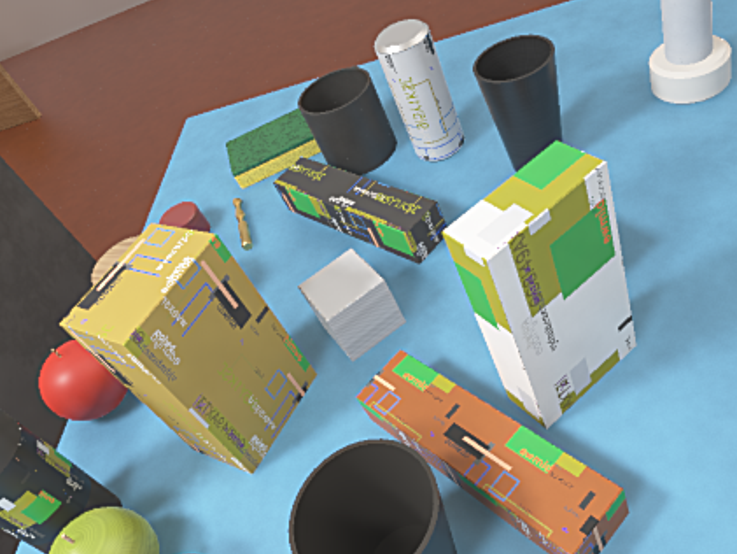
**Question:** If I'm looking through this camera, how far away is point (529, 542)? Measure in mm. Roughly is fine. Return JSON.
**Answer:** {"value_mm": 428}

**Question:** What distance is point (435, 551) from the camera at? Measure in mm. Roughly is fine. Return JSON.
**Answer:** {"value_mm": 374}

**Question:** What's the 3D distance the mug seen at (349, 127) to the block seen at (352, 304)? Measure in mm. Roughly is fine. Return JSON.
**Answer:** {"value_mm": 240}

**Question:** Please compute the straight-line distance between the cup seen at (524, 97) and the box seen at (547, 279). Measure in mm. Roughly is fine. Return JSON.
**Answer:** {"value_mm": 242}

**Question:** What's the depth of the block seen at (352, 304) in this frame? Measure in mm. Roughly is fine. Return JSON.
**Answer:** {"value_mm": 549}

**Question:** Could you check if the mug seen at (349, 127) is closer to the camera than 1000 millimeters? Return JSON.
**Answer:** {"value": true}

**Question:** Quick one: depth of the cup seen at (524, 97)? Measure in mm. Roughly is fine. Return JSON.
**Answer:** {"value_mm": 585}

